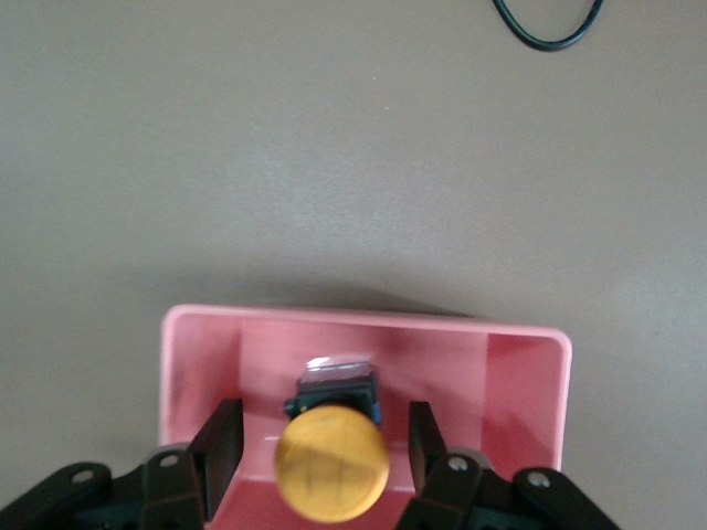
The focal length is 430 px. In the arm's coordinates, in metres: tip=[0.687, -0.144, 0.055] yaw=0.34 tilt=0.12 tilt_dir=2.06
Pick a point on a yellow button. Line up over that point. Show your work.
Yellow button: at (333, 460)
Where the gripper would land: (328, 422)
Error right in the image ≈ 0.003 m
Error up in the image ≈ -0.004 m
Image right, in the arm's axes = (cos(yaw), sin(yaw)) = (cos(0.34), sin(0.34)) = (0.943, 0.333)
Image up, in the arm's axes = (-sin(yaw), cos(yaw)) = (-0.333, 0.943)
Move = error right × image right + error up × image up = 0.003 × (0.943, 0.333) + (-0.004) × (-0.333, 0.943) = (0.004, -0.003) m
Goal = tip + move = (0.687, -0.144) + (0.004, -0.003) = (0.691, -0.147) m
Length of the move = √(0.004² + (-0.003)²) = 0.005 m
Already lined up (within 0.02 m)? 0.005 < 0.02, so yes
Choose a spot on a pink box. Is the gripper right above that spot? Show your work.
Pink box: at (494, 380)
Where the gripper would land: (328, 422)
Error right in the image ≈ 0.078 m
Error up in the image ≈ 0.002 m
Image right, in the arm's axes = (cos(yaw), sin(yaw)) = (cos(0.34), sin(0.34)) = (0.943, 0.333)
Image up, in the arm's axes = (-sin(yaw), cos(yaw)) = (-0.333, 0.943)
Move = error right × image right + error up × image up = 0.078 × (0.943, 0.333) + 0.002 × (-0.333, 0.943) = (0.073, 0.028) m
Goal = tip + move = (0.687, -0.144) + (0.073, 0.028) = (0.760, -0.116) m
Length of the move = √(0.073² + 0.028²) = 0.078 m
Lined up (within 0.02 m)? 0.078 ≥ 0.02, so no
